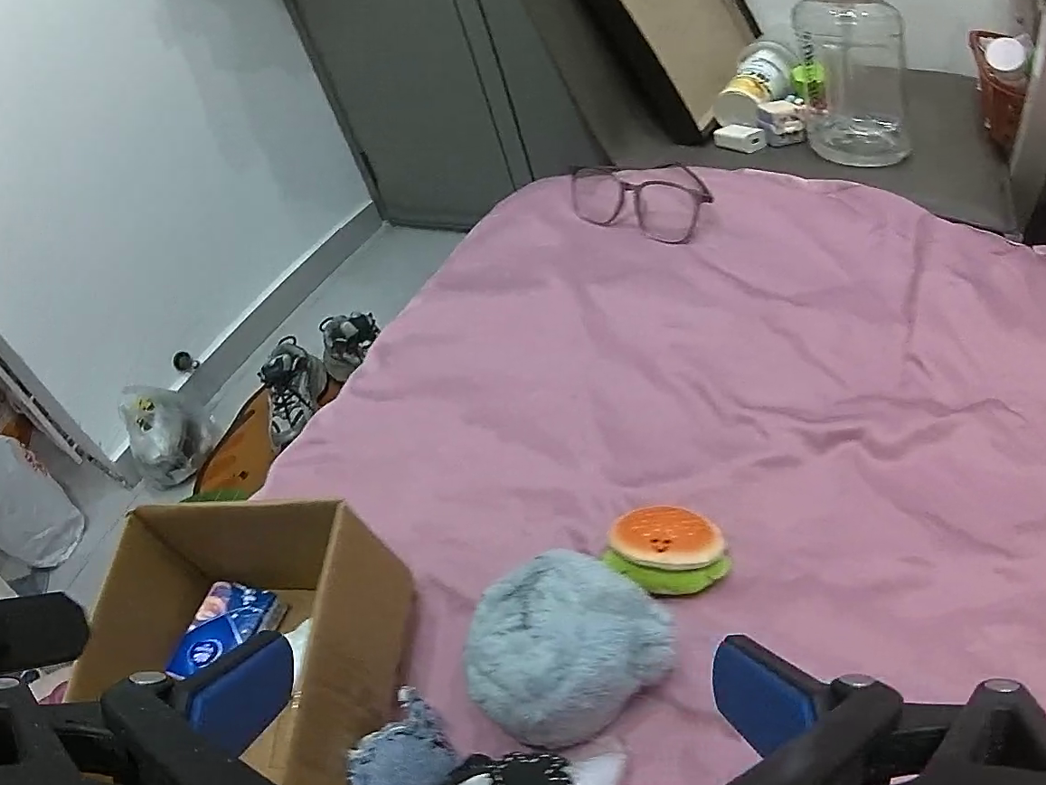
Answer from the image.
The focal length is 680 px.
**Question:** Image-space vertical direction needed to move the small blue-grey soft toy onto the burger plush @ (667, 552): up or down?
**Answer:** up

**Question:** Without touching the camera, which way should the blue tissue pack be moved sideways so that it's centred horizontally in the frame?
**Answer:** right

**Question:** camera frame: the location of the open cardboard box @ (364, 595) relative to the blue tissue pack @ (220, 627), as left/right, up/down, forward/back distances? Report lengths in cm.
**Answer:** right by 10.2, up by 3.2, back by 5.3

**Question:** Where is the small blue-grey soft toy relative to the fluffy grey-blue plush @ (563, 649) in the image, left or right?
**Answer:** left

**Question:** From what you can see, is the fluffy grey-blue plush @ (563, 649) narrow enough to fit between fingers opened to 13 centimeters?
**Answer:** yes

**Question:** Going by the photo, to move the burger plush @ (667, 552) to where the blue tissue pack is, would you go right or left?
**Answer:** left

